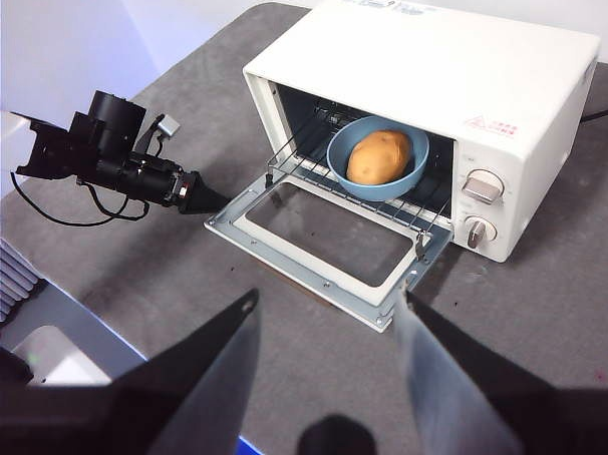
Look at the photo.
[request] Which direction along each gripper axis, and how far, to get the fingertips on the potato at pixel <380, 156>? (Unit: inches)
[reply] 2.3 inches to the right / 2.1 inches down / 15.2 inches forward
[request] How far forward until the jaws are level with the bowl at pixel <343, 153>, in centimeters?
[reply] 43.1 centimeters
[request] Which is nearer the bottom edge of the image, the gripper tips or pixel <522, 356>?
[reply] pixel <522, 356>
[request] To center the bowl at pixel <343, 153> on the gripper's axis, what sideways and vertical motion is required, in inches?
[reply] 0.7 inches to the right / 2.4 inches down
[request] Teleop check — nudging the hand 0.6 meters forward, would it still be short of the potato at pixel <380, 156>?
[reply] no
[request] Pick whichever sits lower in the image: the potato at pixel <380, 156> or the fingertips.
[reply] the fingertips
